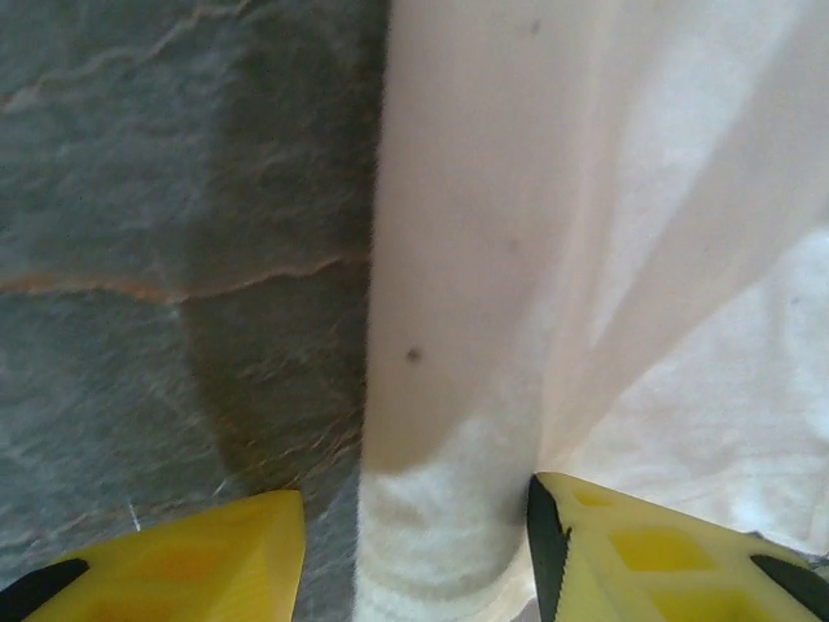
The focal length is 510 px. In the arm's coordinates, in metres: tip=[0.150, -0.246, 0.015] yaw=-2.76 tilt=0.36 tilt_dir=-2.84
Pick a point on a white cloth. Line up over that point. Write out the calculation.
White cloth: pixel (600, 279)
Spot straight below the gripper: (409, 490)
Error right in the picture ≈ 0.038 m
Error up in the picture ≈ 0.036 m
Picture right, in the arm's axes = (cos(yaw), sin(yaw)) = (cos(-2.76), sin(-2.76)) = (-0.928, -0.372)
Picture up, in the arm's axes = (-sin(yaw), cos(yaw)) = (0.372, -0.928)
Move = error right × picture right + error up × picture up = 0.038 × (-0.928, -0.372) + 0.036 × (0.372, -0.928) = (-0.022, -0.048) m
Target = tip + move = (0.150, -0.246) + (-0.022, -0.048) = (0.128, -0.294) m
Distance to move = √((-0.022)² + (-0.048)²) = 0.053 m
Lined up to begin with (within 0.02 m)? 0.053 ≥ 0.02, so no
